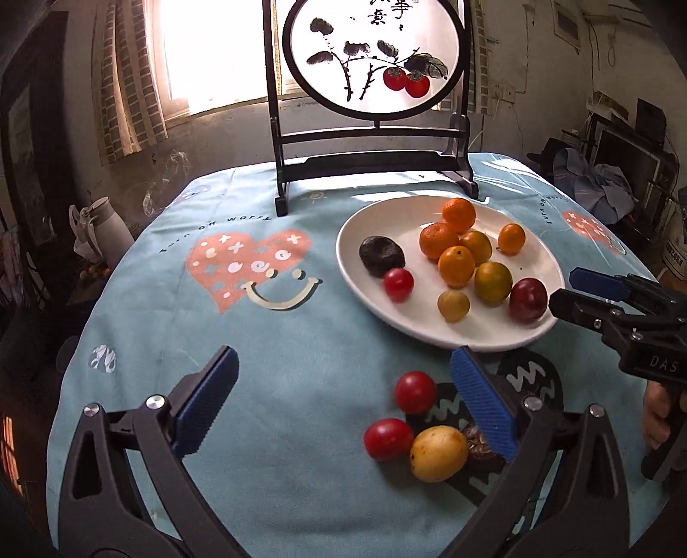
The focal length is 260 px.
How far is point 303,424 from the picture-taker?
16.0 cm

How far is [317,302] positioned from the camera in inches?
9.82

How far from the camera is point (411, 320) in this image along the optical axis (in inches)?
8.72

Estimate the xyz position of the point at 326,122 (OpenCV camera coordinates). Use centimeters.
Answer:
(-6.7, -59.4, 92.6)

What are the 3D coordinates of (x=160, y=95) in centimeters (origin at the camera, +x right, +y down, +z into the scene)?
(-74.1, -71.6, 69.1)

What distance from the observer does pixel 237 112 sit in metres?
0.831

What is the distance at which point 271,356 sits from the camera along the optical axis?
203mm

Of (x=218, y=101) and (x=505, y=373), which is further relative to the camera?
(x=218, y=101)

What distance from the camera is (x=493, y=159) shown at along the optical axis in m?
0.585

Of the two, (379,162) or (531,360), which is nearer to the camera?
(531,360)

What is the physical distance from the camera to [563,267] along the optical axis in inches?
10.36

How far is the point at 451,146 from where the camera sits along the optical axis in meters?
0.467

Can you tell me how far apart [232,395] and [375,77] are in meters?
0.469

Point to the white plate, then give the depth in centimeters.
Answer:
(451, 331), 21.0 centimeters

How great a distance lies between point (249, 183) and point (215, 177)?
0.131m

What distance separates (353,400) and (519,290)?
170 mm

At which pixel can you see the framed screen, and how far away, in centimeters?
(374,56), 32.0 centimeters

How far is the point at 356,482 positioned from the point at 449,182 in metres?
0.510

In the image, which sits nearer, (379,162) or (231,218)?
(231,218)
